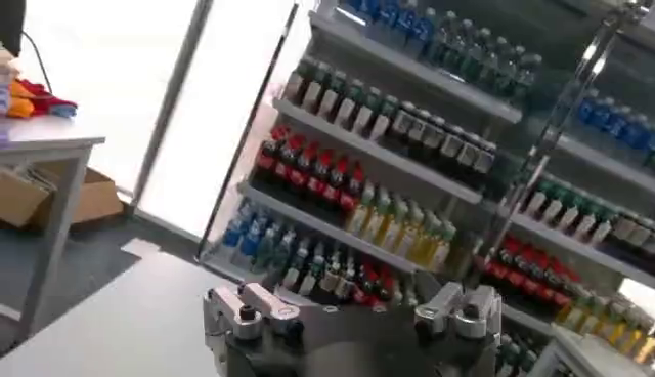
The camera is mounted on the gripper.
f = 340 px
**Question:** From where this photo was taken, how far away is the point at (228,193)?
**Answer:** 126 centimeters from the camera.

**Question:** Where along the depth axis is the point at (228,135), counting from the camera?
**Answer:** 193 centimeters.

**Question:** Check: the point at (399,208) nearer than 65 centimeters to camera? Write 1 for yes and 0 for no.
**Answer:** 0

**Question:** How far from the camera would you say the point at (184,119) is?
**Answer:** Looks like 192 centimeters.

